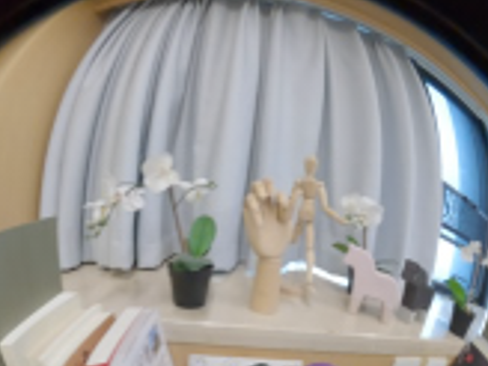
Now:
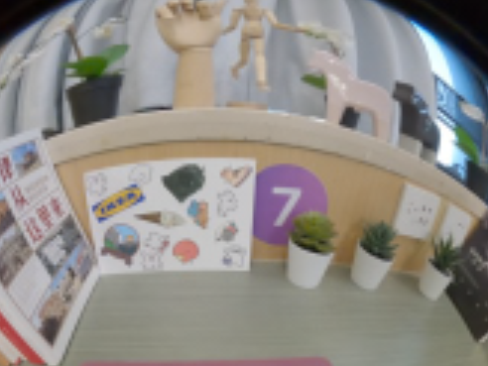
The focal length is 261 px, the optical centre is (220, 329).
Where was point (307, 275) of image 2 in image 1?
out of view
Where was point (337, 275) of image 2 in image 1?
out of view
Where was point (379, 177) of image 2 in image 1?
[377, 359]
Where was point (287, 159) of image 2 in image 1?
[320, 359]
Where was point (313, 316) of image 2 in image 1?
out of view
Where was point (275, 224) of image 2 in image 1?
out of view
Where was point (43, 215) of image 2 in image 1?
out of view
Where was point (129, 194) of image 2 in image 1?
out of view
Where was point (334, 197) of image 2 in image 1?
out of view
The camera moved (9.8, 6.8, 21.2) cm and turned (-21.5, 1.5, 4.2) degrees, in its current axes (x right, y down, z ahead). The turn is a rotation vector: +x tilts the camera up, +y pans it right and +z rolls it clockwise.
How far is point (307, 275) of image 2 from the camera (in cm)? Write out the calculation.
Match in image 1: out of view, so can't triangulate
Depth by eye ~ 31.5 cm
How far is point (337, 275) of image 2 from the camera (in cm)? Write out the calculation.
Match in image 1: out of view, so can't triangulate
Depth by eye ~ 35.6 cm
